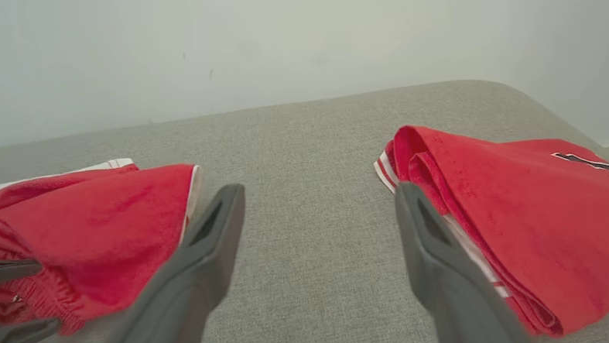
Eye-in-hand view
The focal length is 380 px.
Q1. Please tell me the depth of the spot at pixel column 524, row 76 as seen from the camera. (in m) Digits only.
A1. 0.656

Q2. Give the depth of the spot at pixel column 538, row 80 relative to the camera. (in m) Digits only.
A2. 0.665

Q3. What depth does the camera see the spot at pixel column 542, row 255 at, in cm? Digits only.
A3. 21.7

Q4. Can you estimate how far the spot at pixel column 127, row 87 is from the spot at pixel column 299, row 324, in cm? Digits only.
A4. 50.5

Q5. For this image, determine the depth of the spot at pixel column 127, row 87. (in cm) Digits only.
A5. 59.9

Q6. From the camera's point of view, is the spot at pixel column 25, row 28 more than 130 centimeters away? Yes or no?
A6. no

